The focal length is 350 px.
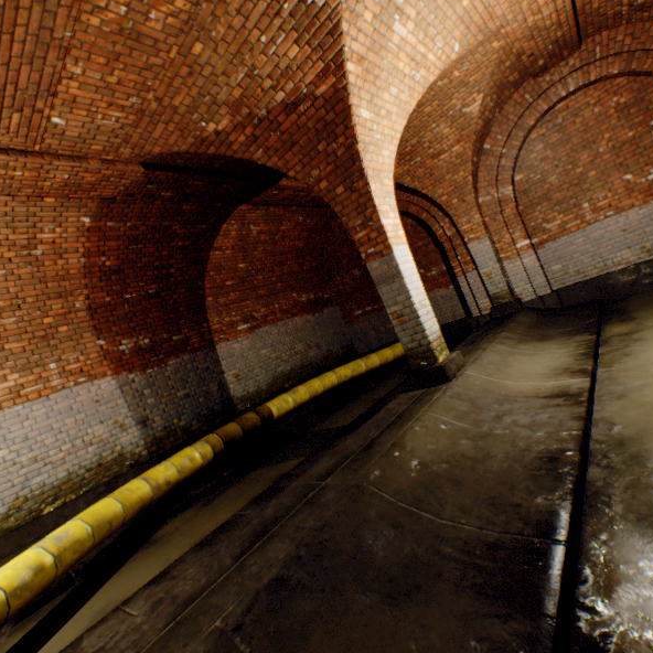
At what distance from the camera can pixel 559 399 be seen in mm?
3515

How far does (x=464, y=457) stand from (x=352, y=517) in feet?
3.78

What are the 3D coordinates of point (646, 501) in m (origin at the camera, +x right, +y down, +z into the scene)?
(1.90, 1.03, 2.09)

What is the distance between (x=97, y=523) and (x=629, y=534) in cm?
498

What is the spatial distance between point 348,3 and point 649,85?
21.5 feet

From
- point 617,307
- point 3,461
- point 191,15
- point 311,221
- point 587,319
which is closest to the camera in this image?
point 191,15

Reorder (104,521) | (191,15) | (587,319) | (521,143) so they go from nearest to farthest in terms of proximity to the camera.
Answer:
(191,15) < (104,521) < (587,319) < (521,143)

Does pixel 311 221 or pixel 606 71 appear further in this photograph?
pixel 311 221

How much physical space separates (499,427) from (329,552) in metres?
2.03

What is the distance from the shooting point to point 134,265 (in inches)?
261

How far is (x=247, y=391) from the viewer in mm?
8261

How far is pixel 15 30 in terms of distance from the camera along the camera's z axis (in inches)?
108

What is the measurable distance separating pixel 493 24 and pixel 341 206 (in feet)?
11.4

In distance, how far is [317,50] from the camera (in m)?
3.61

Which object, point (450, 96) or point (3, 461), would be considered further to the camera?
point (450, 96)

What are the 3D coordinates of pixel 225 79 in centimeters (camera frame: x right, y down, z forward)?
(-113, -277, 390)

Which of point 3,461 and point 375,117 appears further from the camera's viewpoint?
point 3,461

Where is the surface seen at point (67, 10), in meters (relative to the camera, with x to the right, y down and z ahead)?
(-2.09, -2.56, 2.82)

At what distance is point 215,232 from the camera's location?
25.0 feet

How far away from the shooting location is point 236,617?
183 cm

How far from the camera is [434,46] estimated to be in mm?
4559

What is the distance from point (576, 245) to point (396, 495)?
7.54m

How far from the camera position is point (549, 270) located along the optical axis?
7916 millimetres
